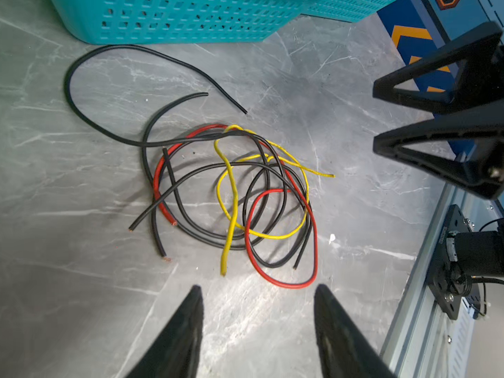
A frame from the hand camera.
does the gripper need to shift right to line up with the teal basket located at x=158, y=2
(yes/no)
No.
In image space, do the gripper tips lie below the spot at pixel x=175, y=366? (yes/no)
No.
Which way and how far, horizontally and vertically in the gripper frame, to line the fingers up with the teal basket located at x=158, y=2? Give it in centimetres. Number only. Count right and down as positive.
(-6.7, -10.8)
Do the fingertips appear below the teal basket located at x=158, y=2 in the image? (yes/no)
Yes.
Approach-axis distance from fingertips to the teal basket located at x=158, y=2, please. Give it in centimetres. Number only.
11.8
